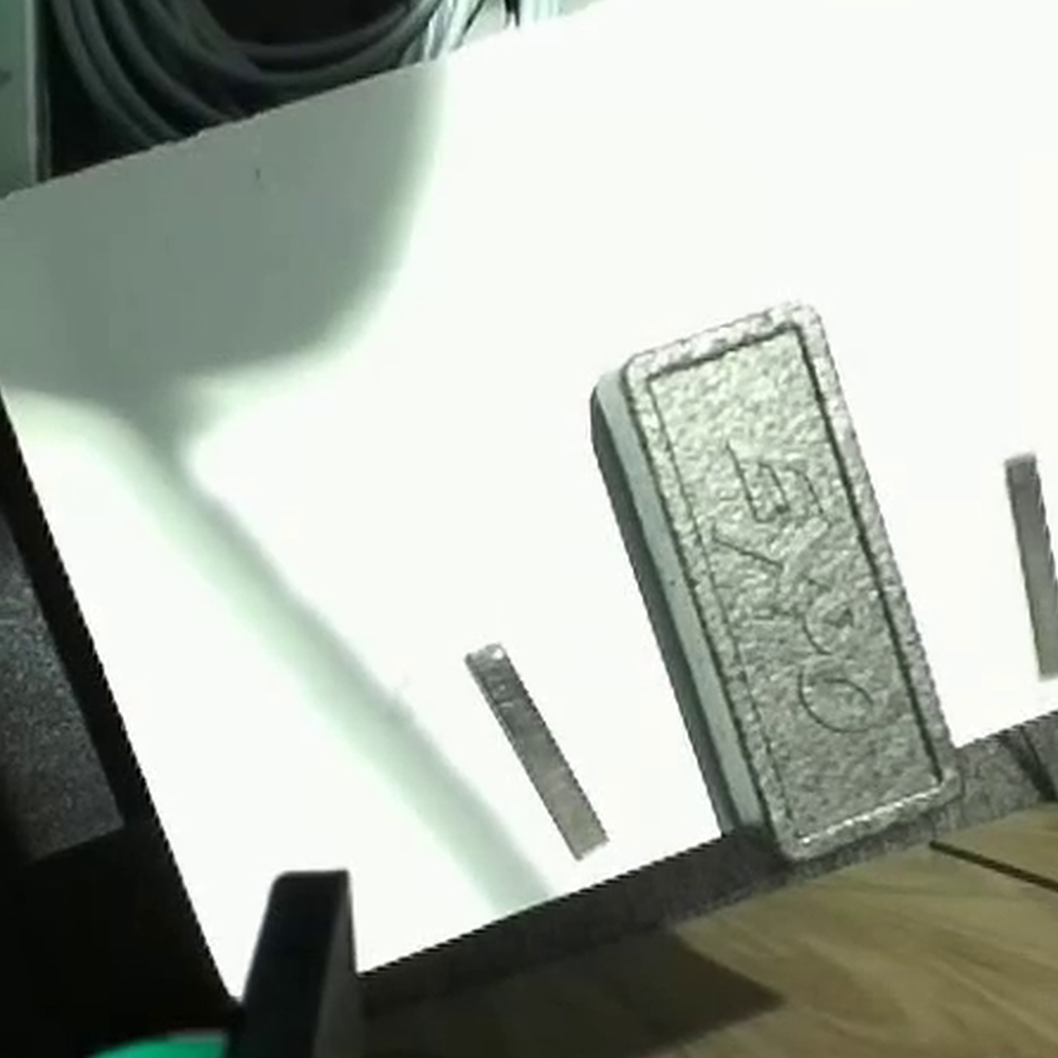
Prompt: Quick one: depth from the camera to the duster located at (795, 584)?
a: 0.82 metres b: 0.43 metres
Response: b: 0.43 metres

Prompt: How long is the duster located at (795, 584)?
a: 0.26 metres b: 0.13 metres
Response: b: 0.13 metres

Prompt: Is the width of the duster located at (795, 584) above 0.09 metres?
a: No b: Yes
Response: a: No

